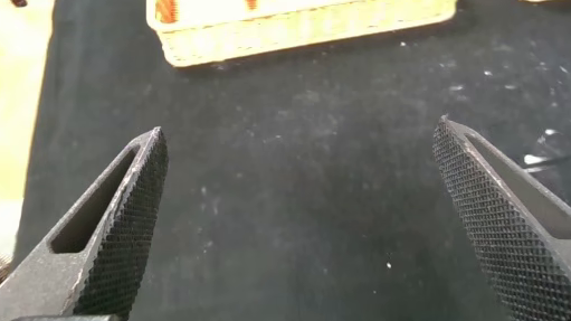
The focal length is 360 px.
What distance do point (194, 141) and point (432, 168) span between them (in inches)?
10.50

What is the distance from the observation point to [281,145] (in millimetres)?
411

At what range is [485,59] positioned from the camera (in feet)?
1.481

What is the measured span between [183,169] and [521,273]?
363mm

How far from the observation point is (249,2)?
51.2cm

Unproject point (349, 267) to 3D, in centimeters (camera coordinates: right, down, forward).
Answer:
(6.0, 10.1, 34.7)

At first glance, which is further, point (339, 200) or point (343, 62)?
point (343, 62)

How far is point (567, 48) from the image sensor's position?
450mm

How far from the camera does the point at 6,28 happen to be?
1.568 meters

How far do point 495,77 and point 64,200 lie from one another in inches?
20.58

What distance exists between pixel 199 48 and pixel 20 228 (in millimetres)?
291

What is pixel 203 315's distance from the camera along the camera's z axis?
0.333m

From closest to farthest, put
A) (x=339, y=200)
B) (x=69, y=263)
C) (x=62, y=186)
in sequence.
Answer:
(x=69, y=263) < (x=339, y=200) < (x=62, y=186)

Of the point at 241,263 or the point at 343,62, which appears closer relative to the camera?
the point at 241,263

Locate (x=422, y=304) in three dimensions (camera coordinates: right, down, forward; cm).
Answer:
(12.2, 12.8, 33.0)

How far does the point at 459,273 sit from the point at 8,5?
2.147m

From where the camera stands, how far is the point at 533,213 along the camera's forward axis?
0.288 ft

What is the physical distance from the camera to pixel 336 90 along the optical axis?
0.444 meters

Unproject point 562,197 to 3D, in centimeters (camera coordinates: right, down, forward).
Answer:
(27.5, 3.6, 36.8)

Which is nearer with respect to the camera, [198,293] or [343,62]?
[198,293]

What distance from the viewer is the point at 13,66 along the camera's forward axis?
1.466 m

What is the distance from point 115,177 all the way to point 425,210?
0.334 metres

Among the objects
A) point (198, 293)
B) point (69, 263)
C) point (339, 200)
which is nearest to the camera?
point (69, 263)
